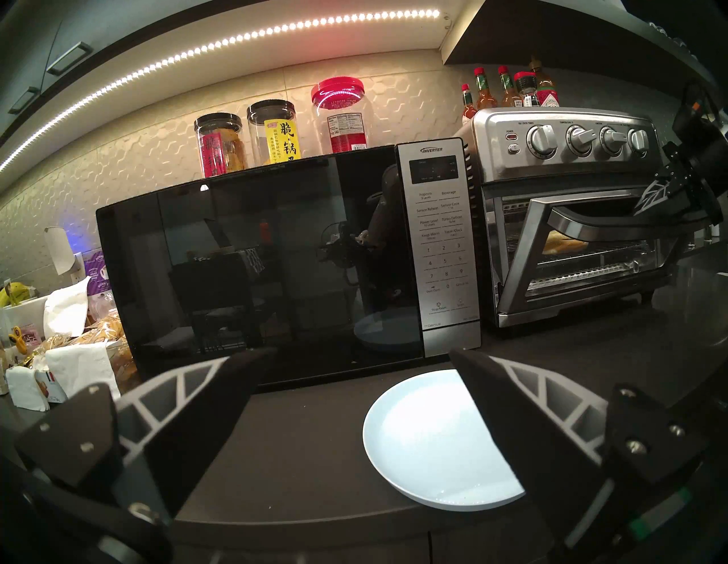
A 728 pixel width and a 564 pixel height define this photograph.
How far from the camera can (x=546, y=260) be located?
1.381ft

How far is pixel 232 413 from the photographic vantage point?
8.3 centimetres

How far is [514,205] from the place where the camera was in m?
0.379

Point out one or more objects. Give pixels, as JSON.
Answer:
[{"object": "wire rack", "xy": [630, 246]}]

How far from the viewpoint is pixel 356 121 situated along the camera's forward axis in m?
0.550

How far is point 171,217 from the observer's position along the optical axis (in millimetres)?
333

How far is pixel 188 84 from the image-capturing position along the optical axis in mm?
616

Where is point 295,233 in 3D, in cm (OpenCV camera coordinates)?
(-8.4, -6.0, 34.7)

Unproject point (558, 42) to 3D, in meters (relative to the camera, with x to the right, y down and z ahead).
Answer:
(0.496, -0.600, 0.533)

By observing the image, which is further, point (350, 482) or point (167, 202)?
point (167, 202)

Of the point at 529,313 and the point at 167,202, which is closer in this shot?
the point at 167,202

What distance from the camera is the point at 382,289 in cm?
36.7

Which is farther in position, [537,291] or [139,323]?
[537,291]

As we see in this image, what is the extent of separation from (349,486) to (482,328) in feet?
1.163

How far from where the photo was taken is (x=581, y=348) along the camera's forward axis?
1.161ft

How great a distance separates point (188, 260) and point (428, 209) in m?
0.321

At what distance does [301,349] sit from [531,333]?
361 millimetres

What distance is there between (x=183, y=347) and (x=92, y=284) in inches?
22.89
